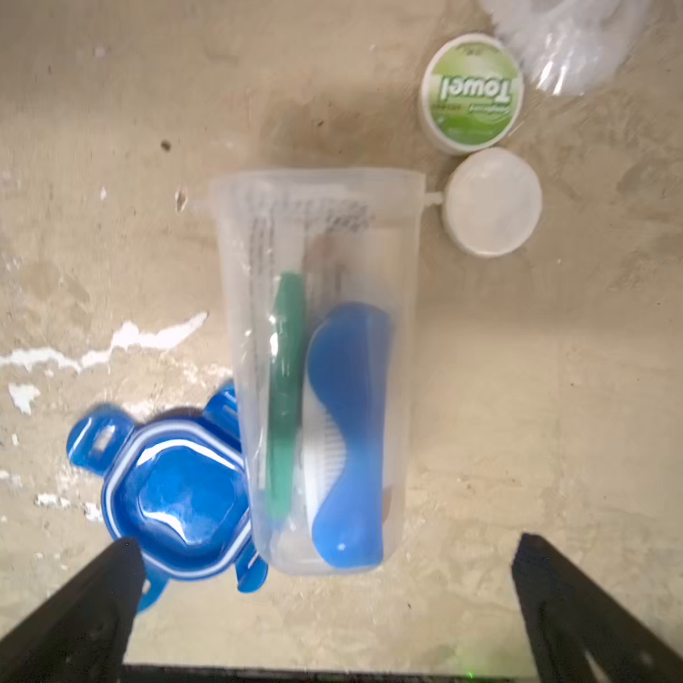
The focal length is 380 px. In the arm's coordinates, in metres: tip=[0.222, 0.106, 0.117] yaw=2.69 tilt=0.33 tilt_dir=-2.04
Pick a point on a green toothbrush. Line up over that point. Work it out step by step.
Green toothbrush: pixel (282, 439)
Going straight down, the gripper lands at: (328, 474)
Error right in the picture ~ -0.016 m
Error up in the picture ~ 0.012 m
Picture right, in the arm's axes = (cos(yaw), sin(yaw)) = (cos(2.69), sin(2.69)) = (-0.900, 0.436)
Picture up, in the arm's axes = (-sin(yaw), cos(yaw)) = (-0.436, -0.900)
Move = error right * picture right + error up * picture up = -0.016 * (-0.900, 0.436) + 0.012 * (-0.436, -0.900) = (0.009, -0.018) m
Goal = tip + move = (0.222, 0.106) + (0.009, -0.018) = (0.231, 0.088) m
Distance to move = sqrt(0.009**2 + (-0.018)**2) = 0.02012 m
Already lined up (within 0.02 m)? 0.02012 >= 0.02, so no
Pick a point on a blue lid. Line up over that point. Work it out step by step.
Blue lid: pixel (172, 465)
Going straight down, the gripper lands at: (328, 474)
Error right in the picture ~ -0.084 m
Error up in the picture ~ -0.028 m (measured in the arm's xy plane; from this camera angle, the point appears above the landing spot)
Picture right, in the arm's axes = (cos(yaw), sin(yaw)) = (cos(2.69), sin(2.69)) = (-0.900, 0.436)
Picture up, in the arm's axes = (-sin(yaw), cos(yaw)) = (-0.436, -0.900)
Move = error right * picture right + error up * picture up = -0.084 * (-0.900, 0.436) + (-0.028) * (-0.436, -0.900) = (0.088, -0.011) m
Goal = tip + move = (0.222, 0.106) + (0.088, -0.011) = (0.310, 0.095) m
Distance to move = sqrt(0.088**2 + (-0.011)**2) = 0.089 m
Already lined up (within 0.02 m)? 0.089 >= 0.02, so no
